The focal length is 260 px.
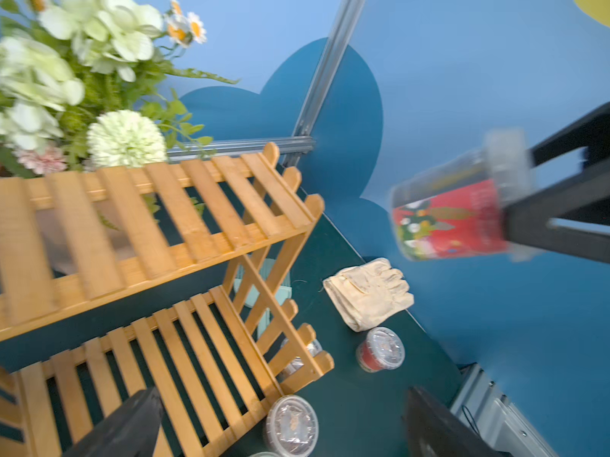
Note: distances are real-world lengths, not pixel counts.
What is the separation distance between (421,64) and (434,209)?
50.7 centimetres

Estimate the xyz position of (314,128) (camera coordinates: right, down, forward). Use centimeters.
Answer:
(2.2, -25.6, 74.2)

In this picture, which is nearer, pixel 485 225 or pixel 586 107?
pixel 485 225

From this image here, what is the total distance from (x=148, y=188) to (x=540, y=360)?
70.7 centimetres

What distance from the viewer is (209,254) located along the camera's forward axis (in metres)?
0.174

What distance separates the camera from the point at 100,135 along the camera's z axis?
0.685 ft

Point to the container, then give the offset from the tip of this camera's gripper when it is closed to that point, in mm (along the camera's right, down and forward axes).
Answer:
(451,214), offset (88, -64, 58)

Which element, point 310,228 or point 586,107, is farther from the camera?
point 586,107

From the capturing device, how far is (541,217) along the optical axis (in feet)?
0.400

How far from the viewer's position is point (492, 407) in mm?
539

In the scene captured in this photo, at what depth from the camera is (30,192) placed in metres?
0.149

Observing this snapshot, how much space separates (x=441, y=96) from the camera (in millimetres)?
536

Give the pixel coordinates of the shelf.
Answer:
[158,221]

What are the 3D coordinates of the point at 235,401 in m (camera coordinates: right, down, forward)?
(-0.101, 0.234, 0.347)

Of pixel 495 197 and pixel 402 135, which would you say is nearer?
pixel 495 197

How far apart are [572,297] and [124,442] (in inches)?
25.38

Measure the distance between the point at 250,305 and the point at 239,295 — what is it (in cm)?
6.6

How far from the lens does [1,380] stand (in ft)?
0.754

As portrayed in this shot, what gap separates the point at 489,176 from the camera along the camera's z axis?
140mm
